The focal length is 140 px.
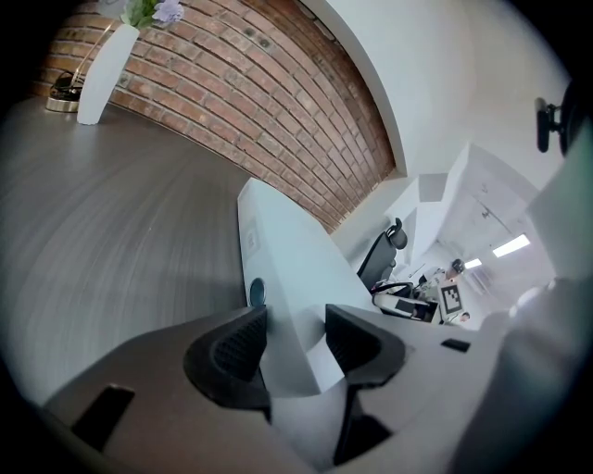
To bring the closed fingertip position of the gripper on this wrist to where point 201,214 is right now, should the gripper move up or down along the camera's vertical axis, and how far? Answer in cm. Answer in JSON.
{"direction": "up", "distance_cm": 8.8}

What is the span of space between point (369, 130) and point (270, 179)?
0.63 meters

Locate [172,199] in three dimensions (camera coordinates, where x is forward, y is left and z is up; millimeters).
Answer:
(163, 182, 55)

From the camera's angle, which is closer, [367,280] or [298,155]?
[298,155]

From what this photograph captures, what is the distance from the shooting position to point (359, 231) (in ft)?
3.27

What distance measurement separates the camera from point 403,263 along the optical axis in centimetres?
391.2

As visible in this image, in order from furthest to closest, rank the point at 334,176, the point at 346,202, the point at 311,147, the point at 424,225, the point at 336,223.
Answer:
the point at 424,225 > the point at 336,223 > the point at 346,202 > the point at 334,176 > the point at 311,147

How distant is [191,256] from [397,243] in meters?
1.29

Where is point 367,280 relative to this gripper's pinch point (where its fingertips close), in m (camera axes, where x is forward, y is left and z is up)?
(0.888, -0.543, -0.292)

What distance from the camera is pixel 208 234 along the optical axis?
17.2cm

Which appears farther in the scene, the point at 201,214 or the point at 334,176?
the point at 334,176

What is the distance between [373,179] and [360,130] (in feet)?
1.31

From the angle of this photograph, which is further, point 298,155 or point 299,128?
point 298,155

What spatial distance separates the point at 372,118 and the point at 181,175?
36.20 inches

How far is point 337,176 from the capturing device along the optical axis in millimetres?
779

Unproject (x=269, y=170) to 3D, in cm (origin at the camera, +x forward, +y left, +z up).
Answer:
(60.6, 12.8, 30.7)

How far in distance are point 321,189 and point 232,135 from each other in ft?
1.80

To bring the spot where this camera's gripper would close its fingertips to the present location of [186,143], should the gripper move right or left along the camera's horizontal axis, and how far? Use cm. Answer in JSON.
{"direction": "left", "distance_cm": 36.7}

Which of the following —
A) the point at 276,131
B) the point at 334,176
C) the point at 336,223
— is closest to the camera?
the point at 276,131

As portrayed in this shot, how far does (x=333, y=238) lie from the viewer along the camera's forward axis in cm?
113.1

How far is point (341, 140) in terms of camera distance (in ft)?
2.06

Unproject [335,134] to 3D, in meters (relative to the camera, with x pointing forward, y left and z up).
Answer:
(0.596, -0.196, 0.514)

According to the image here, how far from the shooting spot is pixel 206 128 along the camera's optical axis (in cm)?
38.4

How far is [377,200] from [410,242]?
2024 mm

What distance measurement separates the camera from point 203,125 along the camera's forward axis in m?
0.37

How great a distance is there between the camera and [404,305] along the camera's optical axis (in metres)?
0.20

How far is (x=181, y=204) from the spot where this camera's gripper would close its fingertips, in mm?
215
